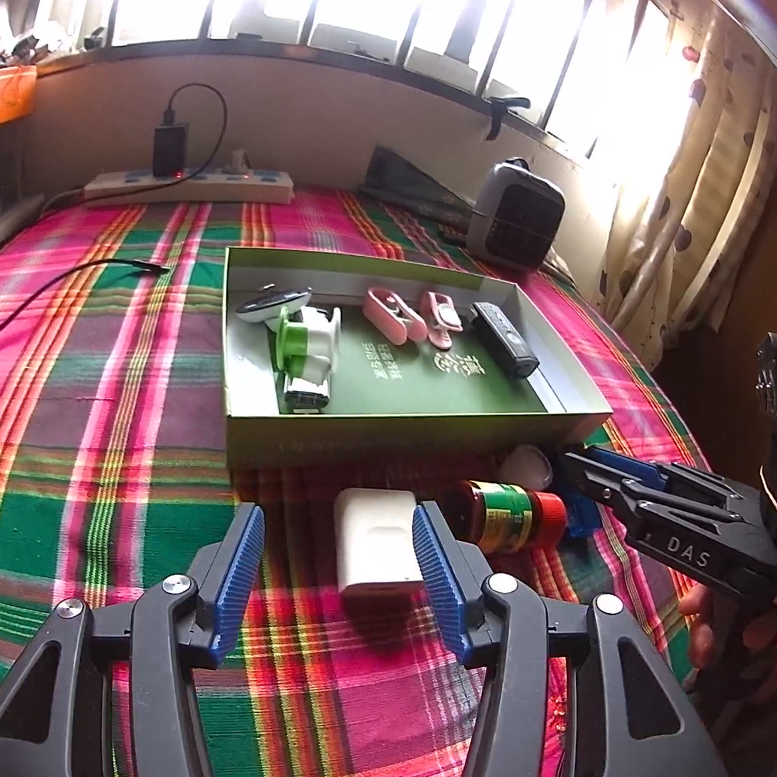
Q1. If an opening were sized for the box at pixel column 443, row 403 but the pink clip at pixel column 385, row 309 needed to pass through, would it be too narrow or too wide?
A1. too wide

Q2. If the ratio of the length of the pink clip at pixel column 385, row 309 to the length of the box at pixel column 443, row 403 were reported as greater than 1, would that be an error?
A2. yes

